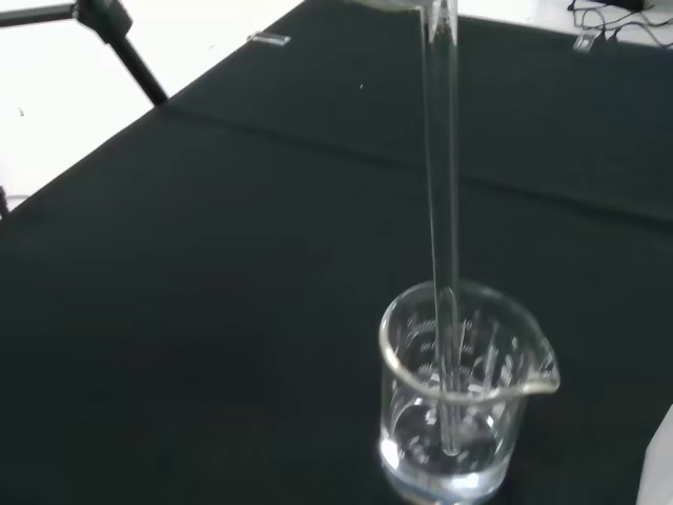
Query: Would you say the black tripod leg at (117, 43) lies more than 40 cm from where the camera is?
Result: Yes
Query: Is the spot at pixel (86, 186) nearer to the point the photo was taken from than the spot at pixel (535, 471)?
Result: No
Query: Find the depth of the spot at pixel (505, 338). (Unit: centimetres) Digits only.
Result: 29.3
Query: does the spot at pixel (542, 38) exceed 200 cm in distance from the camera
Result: No
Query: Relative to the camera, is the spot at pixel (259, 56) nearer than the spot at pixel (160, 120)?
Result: No
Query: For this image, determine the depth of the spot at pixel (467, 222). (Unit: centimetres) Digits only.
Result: 48.0
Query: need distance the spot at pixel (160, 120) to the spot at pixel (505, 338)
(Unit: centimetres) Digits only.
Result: 42.4
